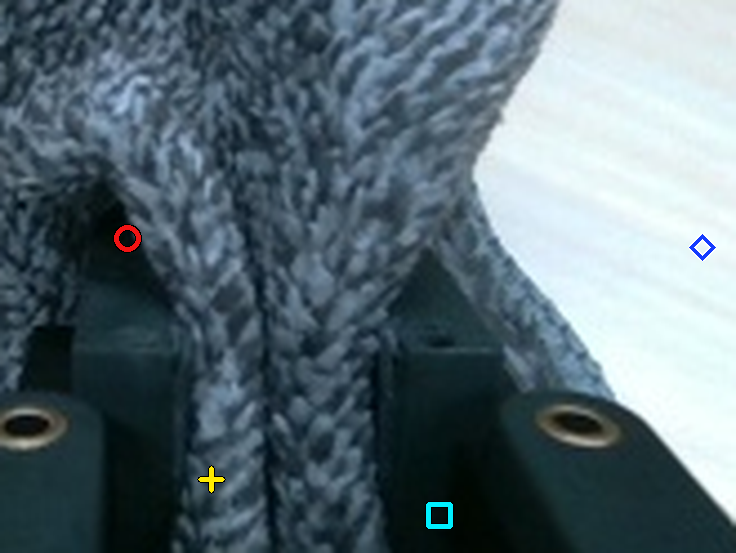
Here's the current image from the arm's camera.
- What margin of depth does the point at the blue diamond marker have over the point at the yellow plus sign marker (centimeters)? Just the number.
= 20.0
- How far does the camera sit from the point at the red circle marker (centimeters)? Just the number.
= 8.6
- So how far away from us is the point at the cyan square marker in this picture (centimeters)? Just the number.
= 8.2
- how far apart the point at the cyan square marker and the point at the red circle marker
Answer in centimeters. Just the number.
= 3.5
